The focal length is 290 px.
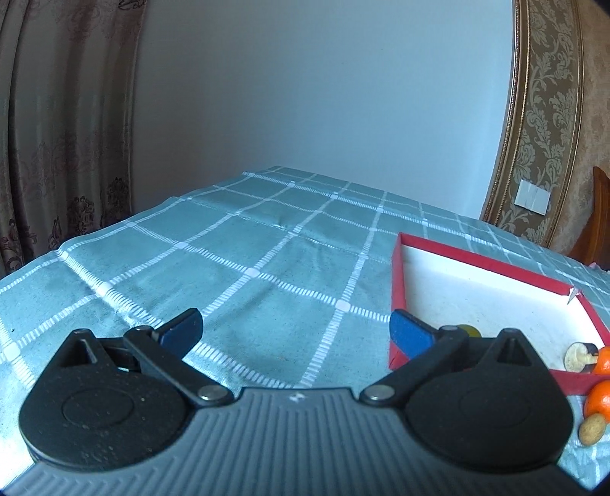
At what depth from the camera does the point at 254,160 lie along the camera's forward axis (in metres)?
0.86

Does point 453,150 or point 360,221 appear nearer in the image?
point 360,221

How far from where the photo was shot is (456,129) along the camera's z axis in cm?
73.3

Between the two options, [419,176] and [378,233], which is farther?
[419,176]

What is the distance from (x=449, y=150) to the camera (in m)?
0.77

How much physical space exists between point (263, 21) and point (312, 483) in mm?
974

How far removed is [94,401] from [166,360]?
2.9 centimetres

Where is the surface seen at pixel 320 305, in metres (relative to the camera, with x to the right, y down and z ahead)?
(0.021, 0.054, 0.238)

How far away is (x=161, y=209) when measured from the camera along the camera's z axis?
0.37m

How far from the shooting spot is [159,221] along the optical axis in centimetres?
33.3

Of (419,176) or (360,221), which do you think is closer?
(360,221)

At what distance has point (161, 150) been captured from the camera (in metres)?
0.87

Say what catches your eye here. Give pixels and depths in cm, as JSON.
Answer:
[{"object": "tray", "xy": [397, 275], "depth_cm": 24.5}]

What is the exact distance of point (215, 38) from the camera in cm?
70.8

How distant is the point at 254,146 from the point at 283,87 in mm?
206

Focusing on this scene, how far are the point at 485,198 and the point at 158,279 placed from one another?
2.981 feet

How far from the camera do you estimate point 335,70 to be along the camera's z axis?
0.73 meters

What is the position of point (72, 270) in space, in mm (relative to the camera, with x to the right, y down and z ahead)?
(-215, 27, 209)
